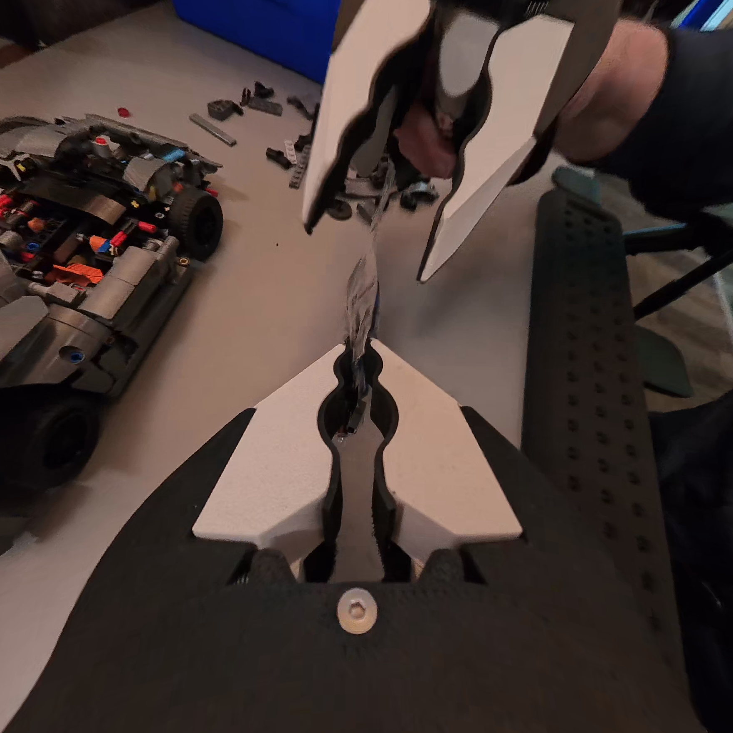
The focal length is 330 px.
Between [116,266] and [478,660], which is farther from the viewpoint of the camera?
[116,266]

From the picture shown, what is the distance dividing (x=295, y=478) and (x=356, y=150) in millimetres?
140

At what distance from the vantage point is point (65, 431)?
0.151 meters

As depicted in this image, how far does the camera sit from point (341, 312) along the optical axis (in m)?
0.259

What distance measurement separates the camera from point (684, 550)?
0.233 meters

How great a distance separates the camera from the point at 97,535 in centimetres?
15.6

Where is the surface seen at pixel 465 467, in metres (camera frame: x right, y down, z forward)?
(0.022, 0.024, 0.076)

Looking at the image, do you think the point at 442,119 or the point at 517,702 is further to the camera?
the point at 442,119

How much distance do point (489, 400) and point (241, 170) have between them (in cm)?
29.0

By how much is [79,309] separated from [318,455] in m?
0.151

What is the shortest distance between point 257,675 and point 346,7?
20.2cm

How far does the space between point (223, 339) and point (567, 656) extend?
0.224m

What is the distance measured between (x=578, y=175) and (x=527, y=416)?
1.259 ft

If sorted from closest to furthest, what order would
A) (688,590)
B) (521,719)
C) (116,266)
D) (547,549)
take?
(521,719), (547,549), (116,266), (688,590)

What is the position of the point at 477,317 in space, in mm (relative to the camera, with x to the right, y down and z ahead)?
(96, -41, 295)

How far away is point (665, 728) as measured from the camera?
41mm

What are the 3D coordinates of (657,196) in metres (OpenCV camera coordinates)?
(0.261, -0.152, 0.314)

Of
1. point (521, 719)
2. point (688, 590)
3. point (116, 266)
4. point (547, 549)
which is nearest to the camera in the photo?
point (521, 719)

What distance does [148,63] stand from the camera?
0.337m

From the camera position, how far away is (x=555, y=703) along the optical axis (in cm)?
4.0

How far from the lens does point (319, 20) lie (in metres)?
0.350

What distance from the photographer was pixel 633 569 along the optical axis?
0.658 feet

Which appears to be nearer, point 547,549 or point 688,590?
point 547,549
